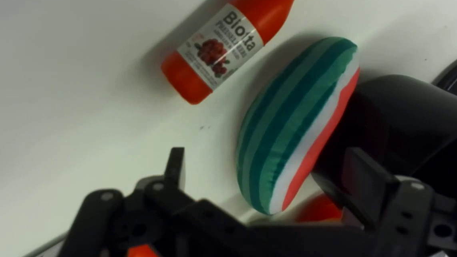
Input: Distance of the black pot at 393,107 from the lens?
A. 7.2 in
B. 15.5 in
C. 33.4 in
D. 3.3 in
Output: A
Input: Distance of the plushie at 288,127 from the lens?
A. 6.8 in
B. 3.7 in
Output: A
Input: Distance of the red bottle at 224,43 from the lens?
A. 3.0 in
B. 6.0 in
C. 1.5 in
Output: B
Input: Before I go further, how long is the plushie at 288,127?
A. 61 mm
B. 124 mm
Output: B
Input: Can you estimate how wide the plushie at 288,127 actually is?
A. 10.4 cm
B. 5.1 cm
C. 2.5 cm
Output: B
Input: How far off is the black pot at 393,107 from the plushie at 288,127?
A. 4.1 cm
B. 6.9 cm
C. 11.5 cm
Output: B
